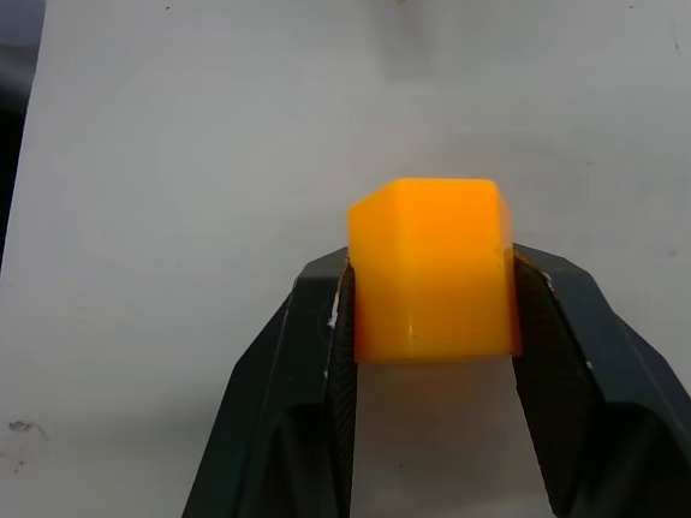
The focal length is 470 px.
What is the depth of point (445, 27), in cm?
12.4
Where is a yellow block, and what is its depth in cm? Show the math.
Position in the image: (430, 240)
Edges: (426, 179), (438, 360)
Apparent span = √((438 − 426)² + (360 − 179)²) = 181 px
Physical span ≈ 3.0 cm
Distance from the camera = focal length × physical span / apparent span = 470 × 3.0 / 181 = 7.8 cm
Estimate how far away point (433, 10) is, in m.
0.126
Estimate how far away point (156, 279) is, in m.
0.100
